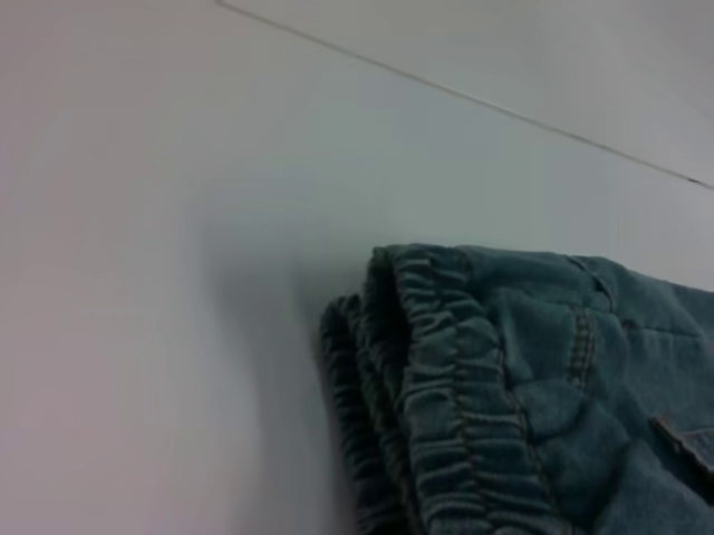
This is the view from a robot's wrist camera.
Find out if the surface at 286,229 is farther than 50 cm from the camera no
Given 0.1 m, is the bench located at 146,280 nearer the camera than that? no
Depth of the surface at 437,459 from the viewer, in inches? 7.7 in
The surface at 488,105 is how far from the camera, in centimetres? 43.0 cm
